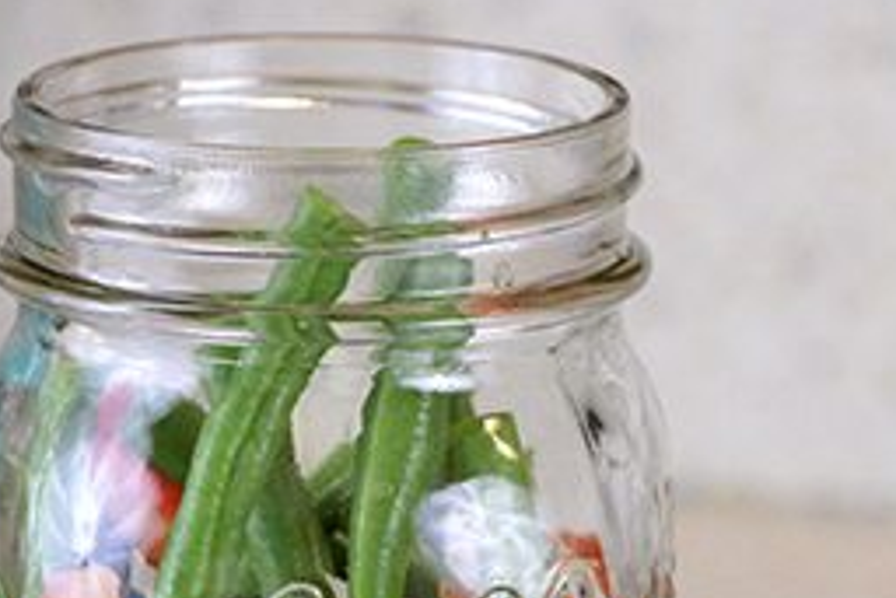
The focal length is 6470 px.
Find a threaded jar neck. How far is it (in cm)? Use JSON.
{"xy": [295, 134], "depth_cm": 76.3}
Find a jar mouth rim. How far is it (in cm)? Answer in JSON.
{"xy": [313, 89], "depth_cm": 76.0}
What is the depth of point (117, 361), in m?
0.715
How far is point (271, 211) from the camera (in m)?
0.702
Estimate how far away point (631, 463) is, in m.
0.722
